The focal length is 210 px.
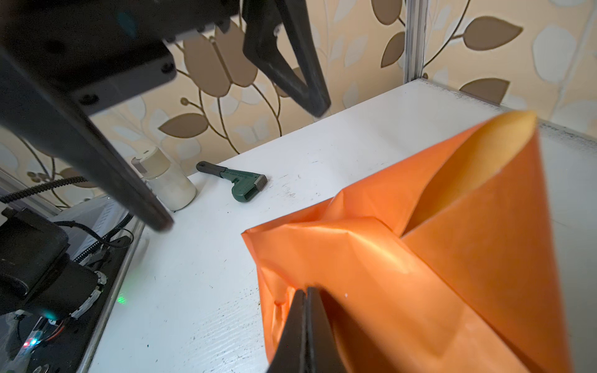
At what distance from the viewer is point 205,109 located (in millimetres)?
507

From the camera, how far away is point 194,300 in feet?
0.906

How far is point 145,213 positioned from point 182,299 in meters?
0.273

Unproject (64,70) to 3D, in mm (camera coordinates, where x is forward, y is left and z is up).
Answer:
(92, 106, 46)

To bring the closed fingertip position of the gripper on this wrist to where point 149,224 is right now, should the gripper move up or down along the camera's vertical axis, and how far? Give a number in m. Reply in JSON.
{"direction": "up", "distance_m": 0.036}

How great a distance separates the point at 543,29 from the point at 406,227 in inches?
18.55

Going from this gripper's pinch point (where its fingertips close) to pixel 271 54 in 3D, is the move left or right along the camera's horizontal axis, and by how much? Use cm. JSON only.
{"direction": "left", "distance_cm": 2.2}

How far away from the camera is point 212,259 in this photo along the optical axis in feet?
1.036

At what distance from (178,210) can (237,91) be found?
28.8 cm

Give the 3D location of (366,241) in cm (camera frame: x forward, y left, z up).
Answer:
(7.8, -2.3, -2.1)

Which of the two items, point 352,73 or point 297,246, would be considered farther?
point 352,73

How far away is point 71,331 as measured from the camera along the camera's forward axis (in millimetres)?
279

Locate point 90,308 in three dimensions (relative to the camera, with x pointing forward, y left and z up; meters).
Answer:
(0.298, 0.308, -0.169)

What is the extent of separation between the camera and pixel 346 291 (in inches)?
3.29

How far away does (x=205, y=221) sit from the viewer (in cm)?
37.7

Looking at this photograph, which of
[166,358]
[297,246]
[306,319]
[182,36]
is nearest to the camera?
[306,319]

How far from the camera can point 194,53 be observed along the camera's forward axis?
44.1cm

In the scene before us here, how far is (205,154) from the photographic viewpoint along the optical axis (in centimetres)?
56.7

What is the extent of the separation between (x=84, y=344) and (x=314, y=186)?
1.200 ft

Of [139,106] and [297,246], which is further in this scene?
[139,106]

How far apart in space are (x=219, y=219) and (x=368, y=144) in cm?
30.7

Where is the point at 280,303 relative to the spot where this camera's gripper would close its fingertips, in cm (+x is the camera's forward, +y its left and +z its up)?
(1.1, 1.1, -0.7)

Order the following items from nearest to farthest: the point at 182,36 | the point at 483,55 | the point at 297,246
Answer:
the point at 297,246
the point at 182,36
the point at 483,55

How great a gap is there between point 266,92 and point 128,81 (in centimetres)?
44.9

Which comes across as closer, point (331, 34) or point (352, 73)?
point (331, 34)

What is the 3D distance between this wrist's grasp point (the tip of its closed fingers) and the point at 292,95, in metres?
0.110

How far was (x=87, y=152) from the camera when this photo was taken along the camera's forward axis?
2.54 inches
